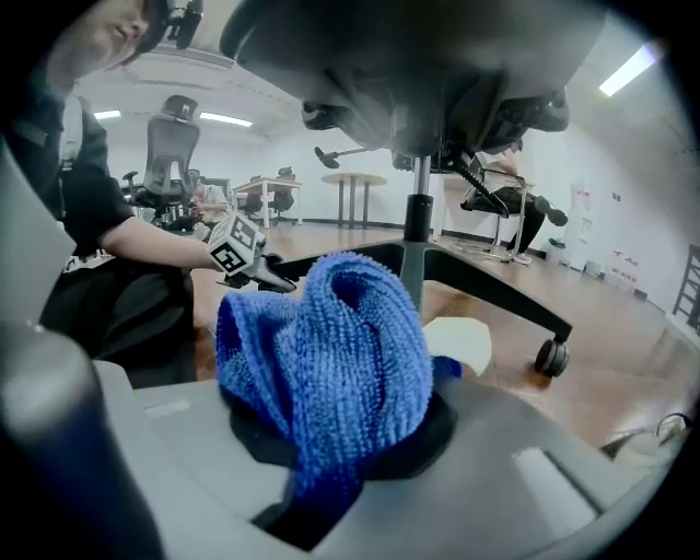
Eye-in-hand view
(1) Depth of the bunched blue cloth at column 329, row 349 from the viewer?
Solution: ~0.06 m
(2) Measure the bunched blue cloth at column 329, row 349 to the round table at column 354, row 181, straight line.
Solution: ~2.66 m
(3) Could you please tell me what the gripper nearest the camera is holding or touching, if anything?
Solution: It is holding a bunched-up blue textured cloth.
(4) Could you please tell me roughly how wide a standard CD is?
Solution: A standard CD is about 12 centimetres in diameter.
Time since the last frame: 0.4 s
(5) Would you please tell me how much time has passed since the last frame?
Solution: It has been 0.4 s since the last frame.
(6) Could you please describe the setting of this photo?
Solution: It is an indoor, office-like room with white walls and a brown floor.
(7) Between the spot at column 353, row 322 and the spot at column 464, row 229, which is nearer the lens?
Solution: the spot at column 353, row 322
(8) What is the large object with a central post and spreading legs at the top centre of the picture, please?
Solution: A wheeled office chair
